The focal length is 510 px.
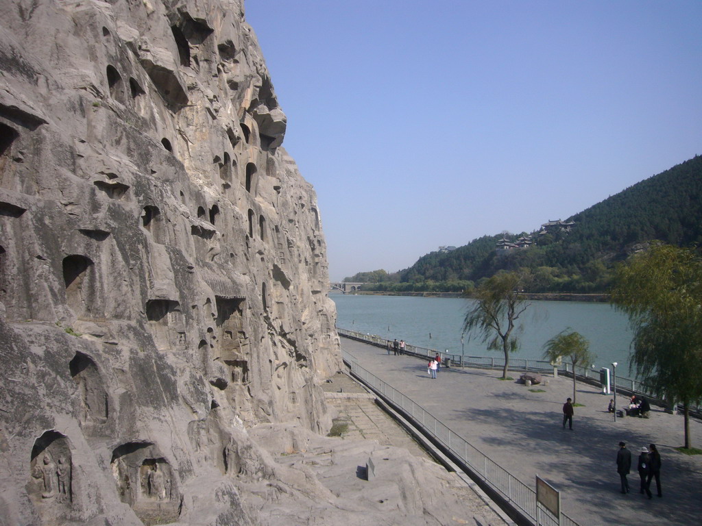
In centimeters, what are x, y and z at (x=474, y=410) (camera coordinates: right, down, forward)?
(522, 624, 2150)

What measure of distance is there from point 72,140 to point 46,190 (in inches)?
46.8

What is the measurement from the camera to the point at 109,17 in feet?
33.3

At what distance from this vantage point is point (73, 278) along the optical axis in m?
7.58

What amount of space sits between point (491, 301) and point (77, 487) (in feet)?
94.1

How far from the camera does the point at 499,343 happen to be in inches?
1329

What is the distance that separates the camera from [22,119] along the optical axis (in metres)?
6.86

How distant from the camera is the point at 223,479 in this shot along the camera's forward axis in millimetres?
8023

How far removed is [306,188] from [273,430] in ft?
112

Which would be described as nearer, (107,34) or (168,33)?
(107,34)

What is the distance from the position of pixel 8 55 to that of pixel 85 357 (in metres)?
4.38

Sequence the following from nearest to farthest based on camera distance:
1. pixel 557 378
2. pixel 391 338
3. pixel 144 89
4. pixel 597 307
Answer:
pixel 144 89, pixel 557 378, pixel 391 338, pixel 597 307

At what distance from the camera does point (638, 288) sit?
1834 cm

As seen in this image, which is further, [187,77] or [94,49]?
[187,77]

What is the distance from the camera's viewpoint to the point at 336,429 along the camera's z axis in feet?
63.2

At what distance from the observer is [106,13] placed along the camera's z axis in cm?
1013

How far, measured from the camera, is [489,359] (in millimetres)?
33375

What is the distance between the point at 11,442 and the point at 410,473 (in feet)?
29.6

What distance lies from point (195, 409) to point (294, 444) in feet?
16.2

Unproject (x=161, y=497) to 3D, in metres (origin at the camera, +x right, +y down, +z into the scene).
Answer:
(-2.70, 3.34, 7.25)

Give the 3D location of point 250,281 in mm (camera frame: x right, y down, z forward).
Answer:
(-3003, 543, 15227)

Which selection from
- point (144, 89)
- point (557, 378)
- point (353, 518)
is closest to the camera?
point (353, 518)

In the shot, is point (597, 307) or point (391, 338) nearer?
point (391, 338)
